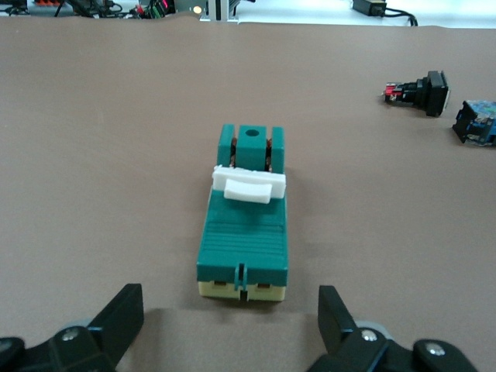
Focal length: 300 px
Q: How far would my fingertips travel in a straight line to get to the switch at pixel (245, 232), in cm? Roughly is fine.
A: 4
